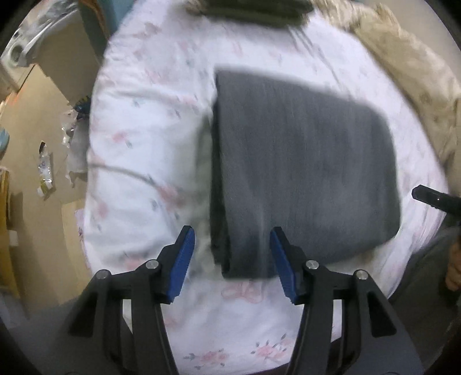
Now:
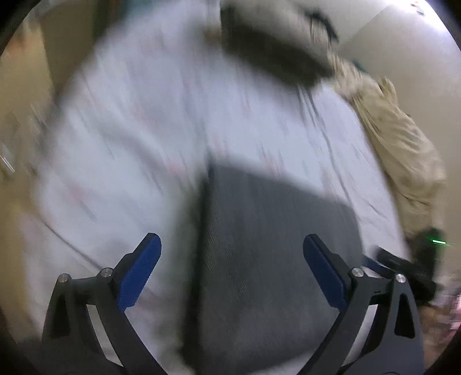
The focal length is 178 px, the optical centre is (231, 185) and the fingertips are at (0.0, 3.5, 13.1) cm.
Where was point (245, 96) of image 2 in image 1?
[236, 44]
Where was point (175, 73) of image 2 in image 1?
[170, 43]
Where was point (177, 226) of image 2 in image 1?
[197, 141]
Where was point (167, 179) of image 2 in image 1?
[184, 109]
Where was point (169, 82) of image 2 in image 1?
[167, 50]
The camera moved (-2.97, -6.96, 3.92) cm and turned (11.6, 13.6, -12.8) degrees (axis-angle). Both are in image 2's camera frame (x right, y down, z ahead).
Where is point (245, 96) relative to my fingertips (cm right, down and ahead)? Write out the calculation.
Same point in image 1: (236, 44)
Lens distortion: too large to triangulate
Depth ≈ 29.4 cm
Right of the camera ≈ 2.5 cm
Down from the camera ≈ -16.1 cm
From the fingertips = (right, down, depth) - fingertips = (2.5, -16.1, 29.4) - (0.0, 3.5, 13.1) = (2.5, -19.6, 16.3) cm
Is that point where the fingertips would close? no
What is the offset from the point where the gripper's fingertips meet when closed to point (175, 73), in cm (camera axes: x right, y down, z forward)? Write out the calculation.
Same point in image 1: (170, 43)
Lens distortion: too large to triangulate
Depth ≈ 23.6 cm
Right of the camera ≈ -9.0 cm
Down from the camera ≈ -18.0 cm
From the fingertips = (right, down, depth) - fingertips = (-9.0, -18.0, 23.6) - (0.0, 3.5, 13.1) = (-9.0, -21.5, 10.5) cm
Is that point where the fingertips would close? no
